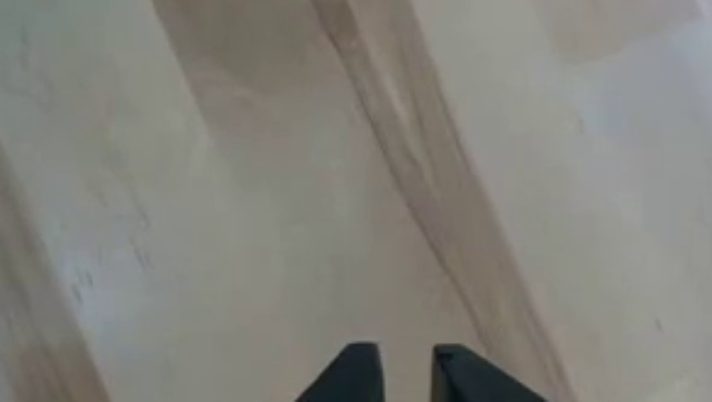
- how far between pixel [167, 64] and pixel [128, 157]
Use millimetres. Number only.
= 24
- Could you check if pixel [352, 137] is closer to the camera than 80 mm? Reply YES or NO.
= NO
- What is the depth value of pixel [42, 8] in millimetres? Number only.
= 187
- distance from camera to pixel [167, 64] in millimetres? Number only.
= 190
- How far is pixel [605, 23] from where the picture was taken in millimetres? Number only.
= 209
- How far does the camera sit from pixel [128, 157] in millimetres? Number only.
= 185
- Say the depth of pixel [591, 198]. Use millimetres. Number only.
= 201
